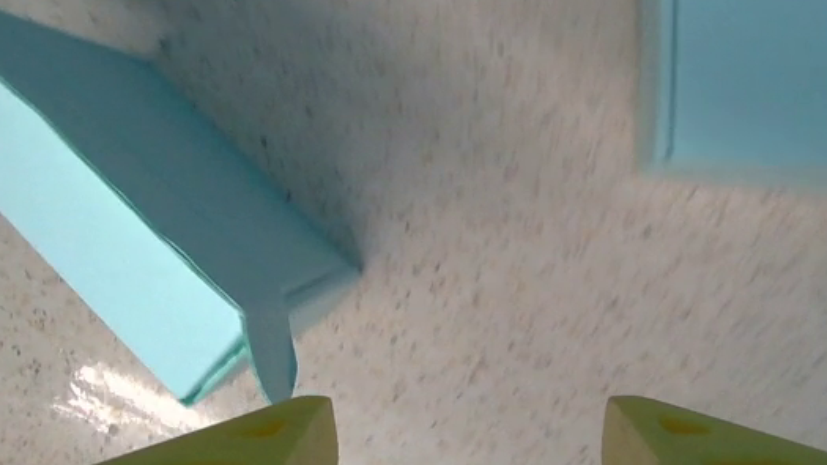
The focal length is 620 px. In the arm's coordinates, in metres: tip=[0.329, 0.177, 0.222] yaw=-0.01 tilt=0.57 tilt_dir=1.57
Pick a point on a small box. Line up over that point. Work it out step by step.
Small box: pixel (126, 189)
Going straight down, the gripper lands at: (470, 319)
Error right in the picture ≈ -0.092 m
Error up in the picture ≈ 0.045 m
Picture right, in the arm's axes = (cos(yaw), sin(yaw)) = (cos(-0.01), sin(-0.01)) = (1.000, -0.010)
Picture up, in the arm's axes = (-sin(yaw), cos(yaw)) = (0.010, 1.000)
Move = error right * picture right + error up * picture up = -0.092 * (1.000, -0.010) + 0.045 * (0.010, 1.000) = (-0.092, 0.046) m
Target = tip + move = (0.329, 0.177) + (-0.092, 0.046) = (0.237, 0.223) m
Distance to move = sqrt((-0.092)^2 + 0.046^2) = 0.103 m
Lined up before moving (within 0.02 m)? 0.103 >= 0.02, so no
